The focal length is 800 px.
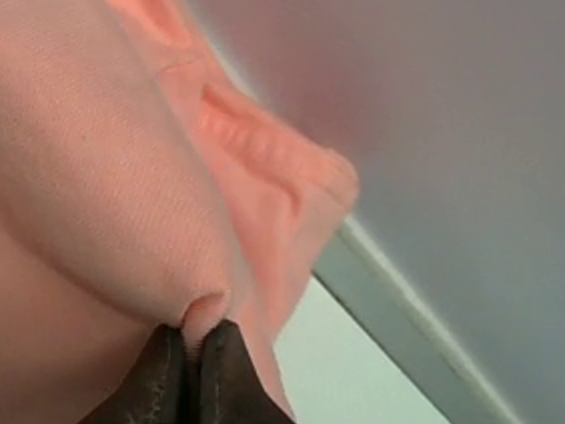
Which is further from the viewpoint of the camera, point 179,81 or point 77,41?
point 179,81

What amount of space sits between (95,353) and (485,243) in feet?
0.689

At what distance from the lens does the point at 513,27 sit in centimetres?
23.3

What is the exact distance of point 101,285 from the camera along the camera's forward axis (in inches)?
5.42

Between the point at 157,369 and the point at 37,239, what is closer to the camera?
the point at 157,369

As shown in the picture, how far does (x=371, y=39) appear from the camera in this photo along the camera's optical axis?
0.864ft

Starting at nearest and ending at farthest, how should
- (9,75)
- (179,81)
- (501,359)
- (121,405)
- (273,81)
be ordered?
(121,405)
(9,75)
(179,81)
(273,81)
(501,359)

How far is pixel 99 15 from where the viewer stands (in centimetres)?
14.5

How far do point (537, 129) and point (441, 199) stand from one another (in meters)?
0.060

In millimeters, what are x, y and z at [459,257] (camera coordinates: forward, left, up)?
(336, -73, -19)

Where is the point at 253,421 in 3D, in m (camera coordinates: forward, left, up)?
(0.095, 0.004, -0.025)

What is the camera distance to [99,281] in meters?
0.137

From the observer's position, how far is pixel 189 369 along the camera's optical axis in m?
0.117

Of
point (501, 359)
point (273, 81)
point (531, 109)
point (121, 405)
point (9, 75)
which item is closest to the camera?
point (121, 405)

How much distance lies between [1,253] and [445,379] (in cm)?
29.1

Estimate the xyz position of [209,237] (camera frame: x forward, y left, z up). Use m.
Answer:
(0.139, 0.013, -0.004)

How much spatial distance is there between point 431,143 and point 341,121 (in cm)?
3.5

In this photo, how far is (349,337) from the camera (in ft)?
1.113

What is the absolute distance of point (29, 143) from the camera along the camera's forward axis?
0.130 meters

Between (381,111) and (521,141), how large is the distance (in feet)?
0.164

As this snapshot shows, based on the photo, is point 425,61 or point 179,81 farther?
point 425,61

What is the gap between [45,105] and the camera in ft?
0.430
